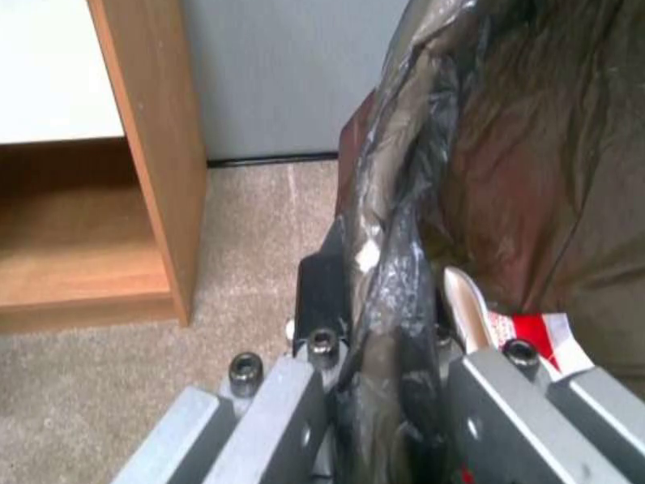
**Question:** Give an estimate of the distance between pixel (241, 475) and pixel (261, 185). I need it in inches.
**Answer:** 30.2 inches

**Question:** What depth does the camera see pixel (241, 475) at? I need it in inches.
**Answer:** 2.8 inches

**Question:** Is the gap between the camera and pixel (261, 185) smaller than 40 inches? Yes or no?
**Answer:** yes

**Question:** the depth at pixel (5, 412)? I need it in inches.
**Answer:** 22.9 inches

**Question:** Find the depth of pixel (143, 241). I need it in inches.
**Answer:** 26.9 inches

**Question:** In three-dimensional space, how far apart are pixel (36, 401) and pixel (5, 412)? I need it in inches.
**Answer:** 1.6 inches

**Question:** need distance pixel (229, 298) to pixel (143, 241)
I need it in inches.
**Answer:** 6.9 inches

